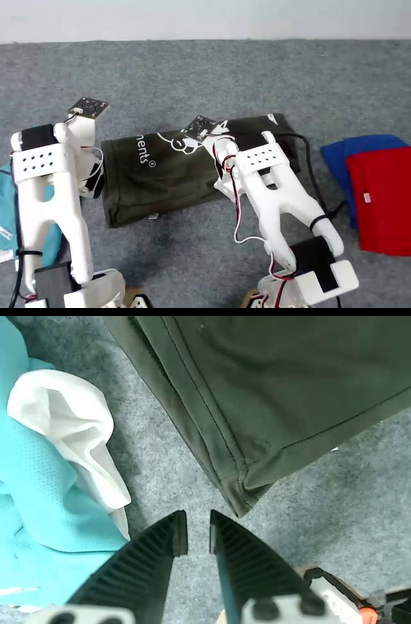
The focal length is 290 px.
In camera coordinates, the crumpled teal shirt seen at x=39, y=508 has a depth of 0.13 m.
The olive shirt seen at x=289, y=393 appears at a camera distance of 0.18 m.
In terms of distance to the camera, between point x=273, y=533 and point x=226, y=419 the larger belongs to point x=273, y=533.
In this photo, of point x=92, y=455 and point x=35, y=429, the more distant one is point x=92, y=455.
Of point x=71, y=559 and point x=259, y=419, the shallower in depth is point x=71, y=559.
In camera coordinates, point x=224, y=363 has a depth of 0.18 m.
